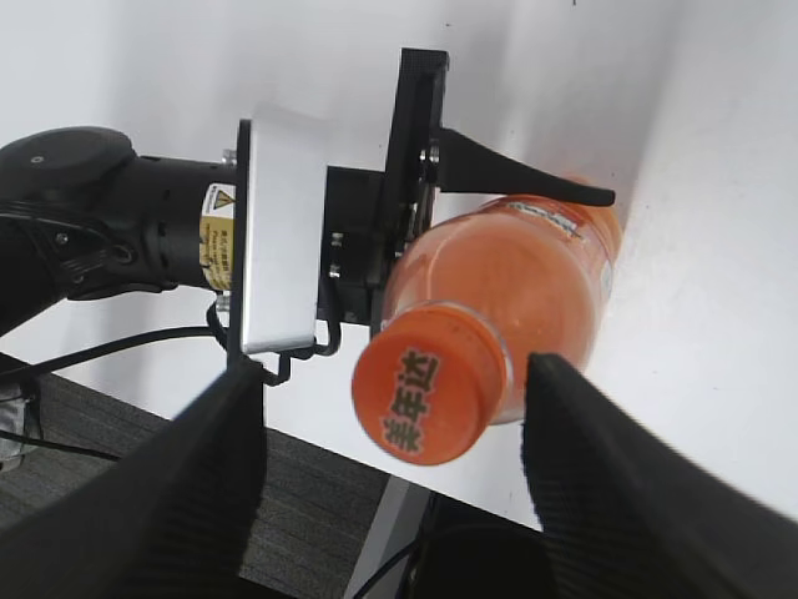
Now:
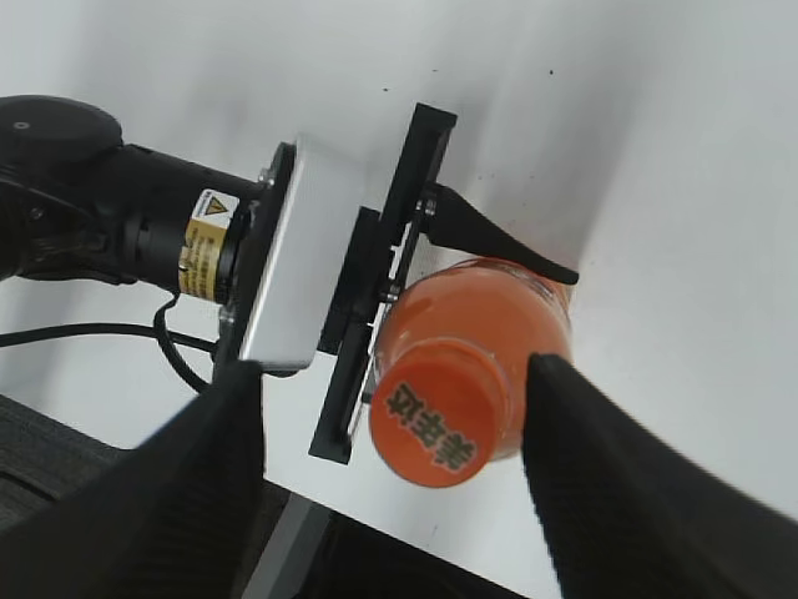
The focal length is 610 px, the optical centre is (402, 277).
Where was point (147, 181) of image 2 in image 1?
[156, 187]
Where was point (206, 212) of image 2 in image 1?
[214, 207]
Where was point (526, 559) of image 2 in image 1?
hidden
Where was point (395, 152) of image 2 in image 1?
hidden
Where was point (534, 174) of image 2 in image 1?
[563, 98]
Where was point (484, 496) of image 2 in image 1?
hidden
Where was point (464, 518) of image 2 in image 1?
hidden
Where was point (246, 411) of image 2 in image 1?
on the gripper
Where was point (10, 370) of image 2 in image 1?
[109, 379]
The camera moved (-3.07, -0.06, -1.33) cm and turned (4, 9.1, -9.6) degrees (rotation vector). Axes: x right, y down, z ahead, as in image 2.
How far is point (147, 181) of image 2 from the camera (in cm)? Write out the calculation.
Match in image 1: (156, 187)
Lens distortion: small
Without the rotation = (156, 187) rotated by (-4, -9.1, 9.6) degrees = (55, 174)
Shift in x = 55 - 147 = -92 px
Pixels from centre = 55 - 402 = -347 px
Depth = (focal length × move right - pixels from centre × move ahead) / shift = (610 × (-3.07) - (-347) × (-1.33)) / (-92) = (-1872.7 - 461.51) / (-92) = -2334.21 / (-92) = 25.4 cm
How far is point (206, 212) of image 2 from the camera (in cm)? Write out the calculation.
Match in image 1: (214, 207)
Lens distortion: small
Without the rotation = (214, 207) rotated by (-4, -9.1, 9.6) degrees = (116, 206)
Shift in x = 116 - 206 = -90 px
Pixels from centre = 116 - 402 = -286 px
Depth = (focal length × move right - pixels from centre × move ahead) / shift = (610 × (-3.07) - (-286) × (-1.33)) / (-90) = (-1872.7 - 380.38) / (-90) = -2253.08 / (-90) = 25.0 cm
